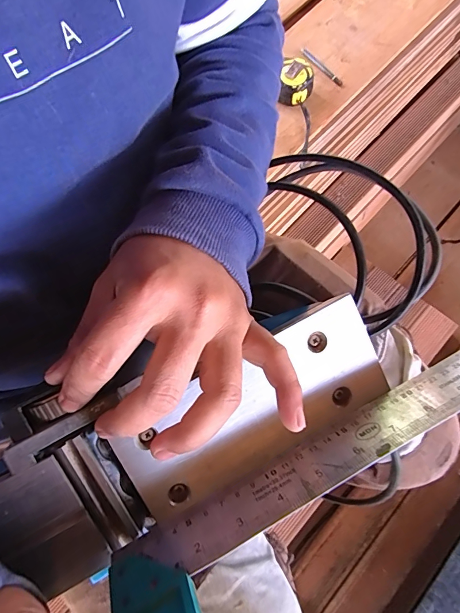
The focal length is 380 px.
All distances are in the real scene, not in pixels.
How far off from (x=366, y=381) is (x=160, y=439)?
132 mm

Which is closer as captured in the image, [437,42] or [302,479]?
[302,479]

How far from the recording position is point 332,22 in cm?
73.1

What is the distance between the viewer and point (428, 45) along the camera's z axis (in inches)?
30.50

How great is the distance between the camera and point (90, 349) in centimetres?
17.5

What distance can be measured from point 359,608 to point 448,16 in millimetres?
1122

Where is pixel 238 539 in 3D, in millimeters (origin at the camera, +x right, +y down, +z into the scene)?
(5, 121, 199)

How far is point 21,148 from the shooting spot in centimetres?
19.4

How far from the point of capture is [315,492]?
0.206 metres

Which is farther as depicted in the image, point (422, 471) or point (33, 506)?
point (422, 471)

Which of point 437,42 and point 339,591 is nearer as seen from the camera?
point 339,591

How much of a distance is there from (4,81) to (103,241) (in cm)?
10.0

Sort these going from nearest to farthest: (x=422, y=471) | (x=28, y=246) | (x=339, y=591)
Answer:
(x=28, y=246), (x=422, y=471), (x=339, y=591)

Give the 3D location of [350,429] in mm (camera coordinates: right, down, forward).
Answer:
(73, 75, 230)

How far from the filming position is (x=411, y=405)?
0.231 metres

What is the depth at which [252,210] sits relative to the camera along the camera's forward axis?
0.782 feet

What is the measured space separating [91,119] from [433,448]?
0.338 meters

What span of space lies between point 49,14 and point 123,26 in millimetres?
36

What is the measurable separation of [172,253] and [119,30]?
0.115m

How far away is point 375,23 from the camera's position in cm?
72.2

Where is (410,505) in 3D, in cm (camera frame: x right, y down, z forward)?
(32.8, 36.0, 69.0)

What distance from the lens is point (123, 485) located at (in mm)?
217

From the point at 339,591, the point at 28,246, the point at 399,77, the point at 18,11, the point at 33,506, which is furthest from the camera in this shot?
the point at 399,77
